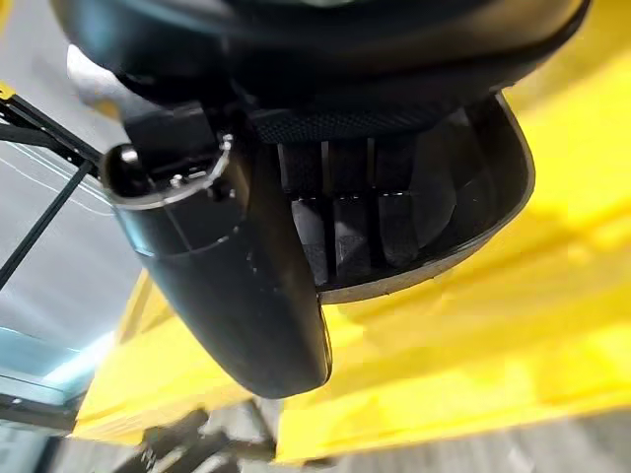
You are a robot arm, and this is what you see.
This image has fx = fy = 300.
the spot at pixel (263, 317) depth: 7cm.
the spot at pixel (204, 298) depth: 6cm.
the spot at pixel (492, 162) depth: 13cm.
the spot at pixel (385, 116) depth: 7cm.
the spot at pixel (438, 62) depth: 5cm.
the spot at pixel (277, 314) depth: 7cm.
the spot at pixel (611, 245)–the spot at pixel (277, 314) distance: 16cm.
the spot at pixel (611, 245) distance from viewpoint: 14cm.
